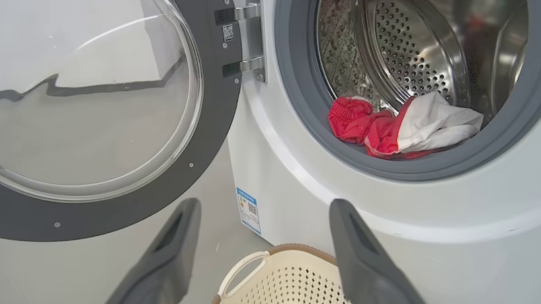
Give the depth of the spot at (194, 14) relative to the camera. From the viewpoint of this photo, the spot at (194, 14) is 41.4 cm away.
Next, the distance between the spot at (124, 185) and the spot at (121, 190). The spot at (124, 185) and the spot at (121, 190) sit about 0.8 cm from each other.
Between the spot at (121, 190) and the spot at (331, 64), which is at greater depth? In terms of distance to the camera, between the spot at (121, 190) and the spot at (331, 64) the larger belongs to the spot at (331, 64).
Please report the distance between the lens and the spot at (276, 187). The scene depth at the spot at (276, 187) is 60.3 cm.
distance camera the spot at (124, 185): The spot at (124, 185) appears at a camera distance of 46.1 cm.
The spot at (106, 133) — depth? From the lens, the spot at (106, 133) is about 42.0 cm away.
